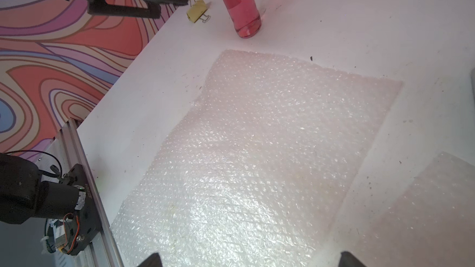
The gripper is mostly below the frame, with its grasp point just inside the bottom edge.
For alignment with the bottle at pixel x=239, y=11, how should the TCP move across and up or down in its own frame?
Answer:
Left: 2.8 centimetres and up: 16.3 centimetres.
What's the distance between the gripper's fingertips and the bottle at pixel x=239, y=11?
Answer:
Roughly 38.2 centimetres.
